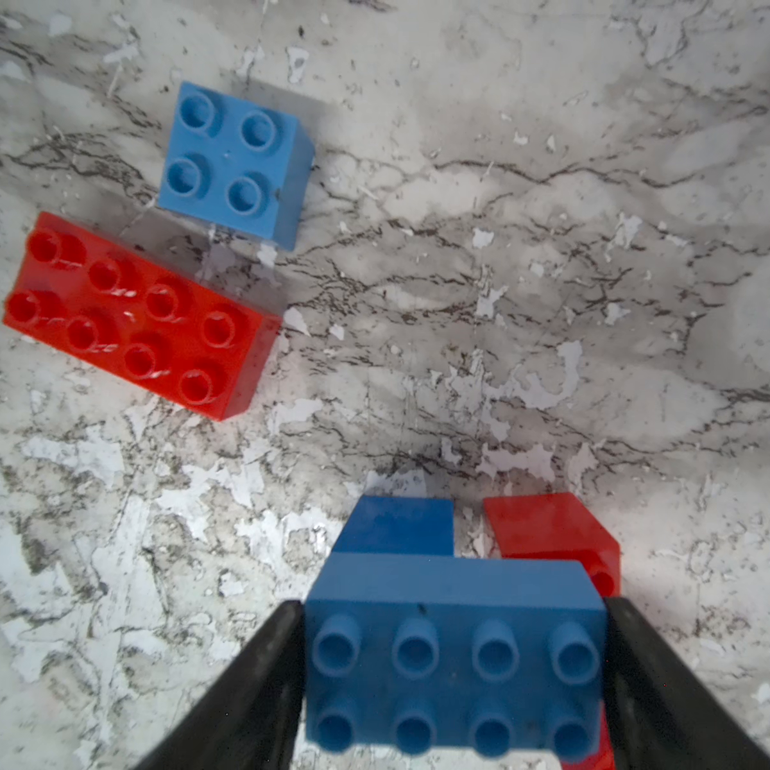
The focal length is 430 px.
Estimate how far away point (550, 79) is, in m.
0.138
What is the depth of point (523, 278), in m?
0.143
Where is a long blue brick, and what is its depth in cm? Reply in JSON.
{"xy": [394, 525], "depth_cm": 12.2}
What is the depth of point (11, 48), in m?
0.129
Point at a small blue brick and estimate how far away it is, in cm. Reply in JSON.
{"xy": [240, 153], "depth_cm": 11.8}
